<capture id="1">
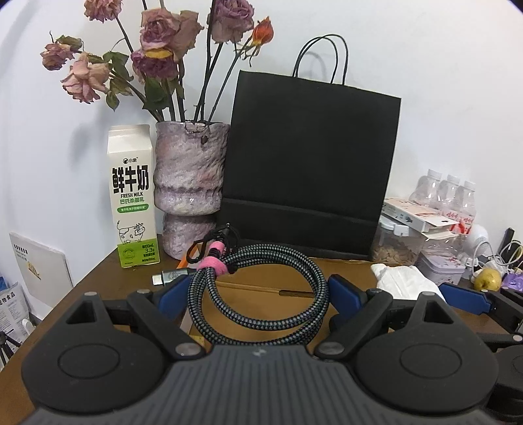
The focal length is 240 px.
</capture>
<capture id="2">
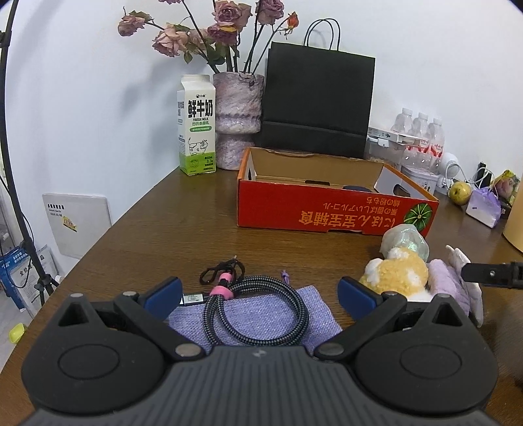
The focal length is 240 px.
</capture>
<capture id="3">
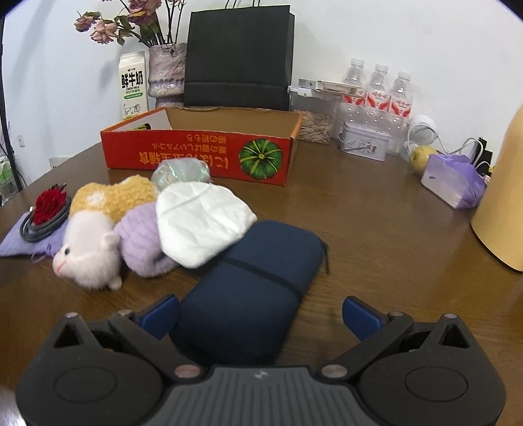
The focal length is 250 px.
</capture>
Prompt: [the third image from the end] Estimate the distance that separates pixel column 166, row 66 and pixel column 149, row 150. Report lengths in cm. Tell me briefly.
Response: Roughly 13.1 centimeters in a straight line.

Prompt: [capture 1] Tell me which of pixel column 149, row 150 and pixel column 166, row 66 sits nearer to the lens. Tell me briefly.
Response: Pixel column 166, row 66.

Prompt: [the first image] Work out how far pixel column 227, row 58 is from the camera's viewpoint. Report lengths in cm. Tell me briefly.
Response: About 39.1 centimeters.

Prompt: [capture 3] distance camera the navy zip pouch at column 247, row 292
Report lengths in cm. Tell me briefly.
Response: Its depth is about 15.6 centimeters.

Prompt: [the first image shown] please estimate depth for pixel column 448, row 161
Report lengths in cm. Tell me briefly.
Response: It's 41.9 centimeters away.

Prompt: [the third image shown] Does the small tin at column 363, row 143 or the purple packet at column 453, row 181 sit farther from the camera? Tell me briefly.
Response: The small tin is the more distant one.

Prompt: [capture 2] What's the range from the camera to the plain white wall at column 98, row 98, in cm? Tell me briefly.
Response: Maybe 60.2 centimeters.

